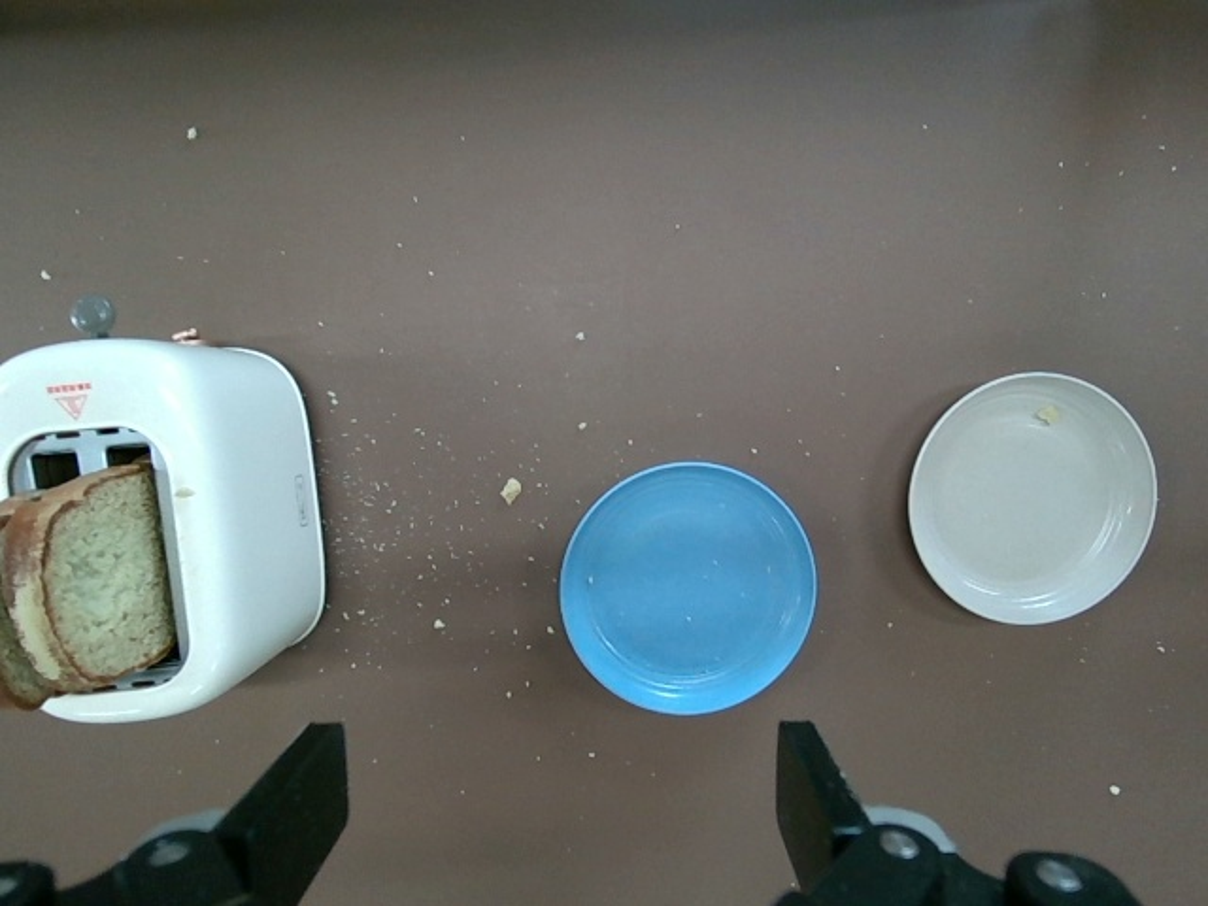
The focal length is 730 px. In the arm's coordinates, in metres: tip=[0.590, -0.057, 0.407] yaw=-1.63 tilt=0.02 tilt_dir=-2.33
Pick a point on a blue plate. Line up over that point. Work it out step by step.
Blue plate: at (689, 576)
Where the gripper would land: (590, 488)
Error right in the image ≈ 0.077 m
Error up in the image ≈ -0.071 m
Image right, in the arm's axes = (cos(yaw), sin(yaw)) = (cos(-1.63), sin(-1.63)) = (-0.059, -0.998)
Image up, in the arm's axes = (-sin(yaw), cos(yaw)) = (0.998, -0.059)
Move = error right · image right + error up · image up = 0.077 · (-0.059, -0.998) + (-0.071) · (0.998, -0.059) = (-0.075, -0.073) m
Target = tip + move = (0.590, -0.057) + (-0.075, -0.073) = (0.515, -0.130) m
Length of the move = √((-0.075)² + (-0.073)²) = 0.105 m
Lined up before the move (within 0.02 m)? 0.105 ≥ 0.02, so no
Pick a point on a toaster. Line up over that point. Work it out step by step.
Toaster: at (216, 414)
Where the gripper would land: (590, 488)
Error right in the image ≈ -0.216 m
Error up in the image ≈ 0.067 m
Image right, in the arm's axes = (cos(yaw), sin(yaw)) = (cos(-1.63), sin(-1.63)) = (-0.059, -0.998)
Image up, in the arm's axes = (-sin(yaw), cos(yaw)) = (0.998, -0.059)
Move = error right · image right + error up · image up = -0.216 · (-0.059, -0.998) + 0.067 · (0.998, -0.059) = (0.080, 0.212) m
Target = tip + move = (0.590, -0.057) + (0.080, 0.212) = (0.670, 0.155) m
Length of the move = √(0.080² + 0.212²) = 0.227 m
Lined up before the move (within 0.02 m)? 0.227 ≥ 0.02, so no
